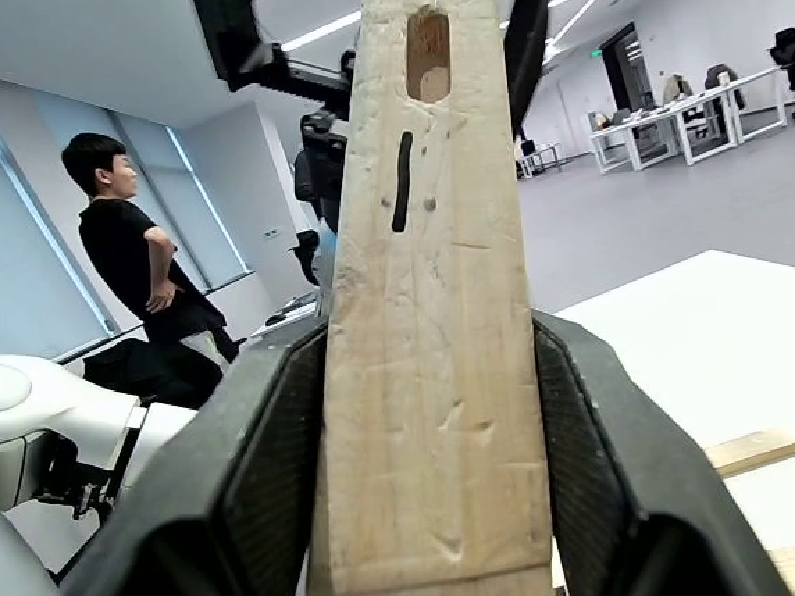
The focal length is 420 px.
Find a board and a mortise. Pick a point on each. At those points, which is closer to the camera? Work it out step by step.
Board: at (758, 449), depth ≈ 34.5 cm
Mortise: at (427, 25), depth ≈ 9.8 cm
Depths: 9.8 < 34.5
Answer: mortise
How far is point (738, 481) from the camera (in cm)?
34.0
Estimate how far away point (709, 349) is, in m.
0.516
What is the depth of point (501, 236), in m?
0.081
